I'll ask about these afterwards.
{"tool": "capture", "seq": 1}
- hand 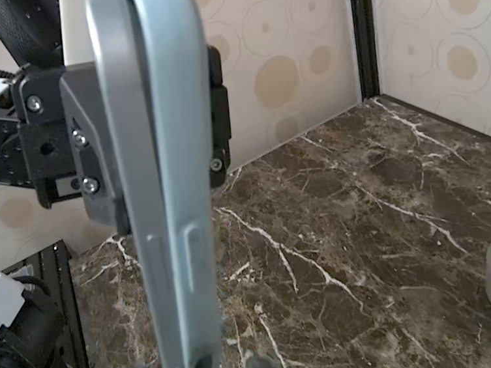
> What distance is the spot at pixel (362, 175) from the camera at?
approximately 776 mm
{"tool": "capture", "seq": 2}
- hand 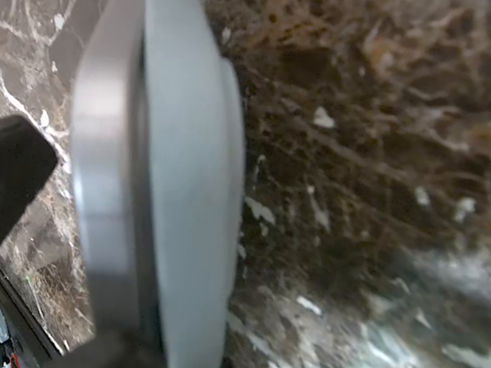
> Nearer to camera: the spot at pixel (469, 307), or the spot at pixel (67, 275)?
the spot at pixel (469, 307)
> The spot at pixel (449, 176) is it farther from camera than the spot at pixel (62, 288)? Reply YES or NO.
NO
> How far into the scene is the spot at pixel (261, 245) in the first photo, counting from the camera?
approximately 702 mm
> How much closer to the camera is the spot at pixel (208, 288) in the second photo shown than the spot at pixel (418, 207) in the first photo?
619 mm
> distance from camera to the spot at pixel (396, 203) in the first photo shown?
approximately 709 mm
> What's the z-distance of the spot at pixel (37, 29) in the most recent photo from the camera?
approximately 188 mm
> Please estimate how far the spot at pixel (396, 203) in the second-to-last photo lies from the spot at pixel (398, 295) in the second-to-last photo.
approximately 165 mm
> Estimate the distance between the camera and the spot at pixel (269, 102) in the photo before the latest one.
approximately 921 mm
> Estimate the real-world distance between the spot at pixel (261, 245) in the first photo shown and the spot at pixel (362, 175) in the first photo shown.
approximately 216 mm
